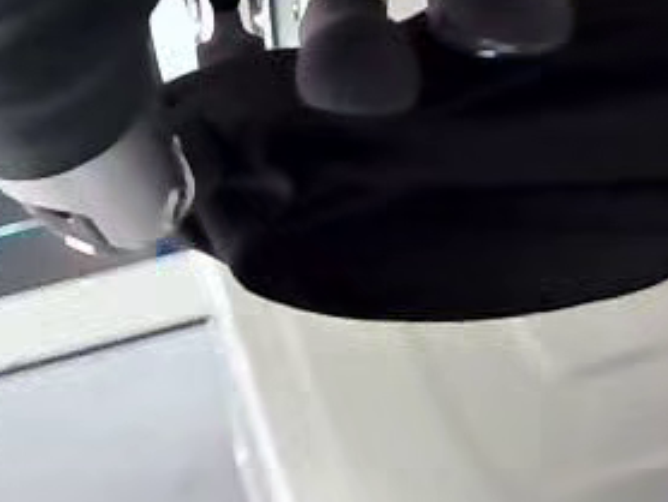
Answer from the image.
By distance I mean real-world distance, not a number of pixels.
The distance separating the spot at (x=340, y=99) and the spot at (x=445, y=25) is roughly 23 mm.
In the real scene, the spot at (x=34, y=34) and the spot at (x=239, y=260) are separated by 93 mm, point to point.
Looking through the camera, the spot at (x=340, y=99) is about 123 mm away.
The spot at (x=450, y=13) has a depth from the camera of 128 mm.
